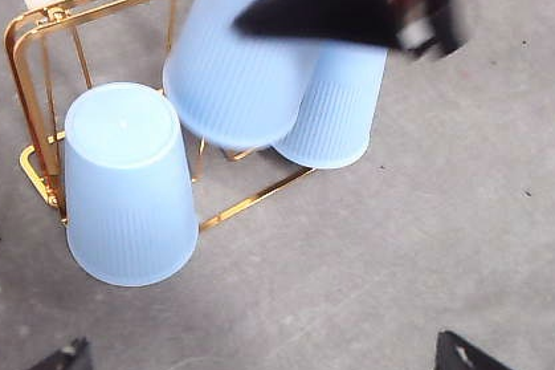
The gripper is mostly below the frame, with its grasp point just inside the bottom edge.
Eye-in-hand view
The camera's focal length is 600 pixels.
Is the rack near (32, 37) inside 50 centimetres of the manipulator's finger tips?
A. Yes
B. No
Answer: A. Yes
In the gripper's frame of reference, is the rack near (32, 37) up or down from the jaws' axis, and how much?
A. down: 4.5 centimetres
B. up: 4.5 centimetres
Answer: B. up: 4.5 centimetres
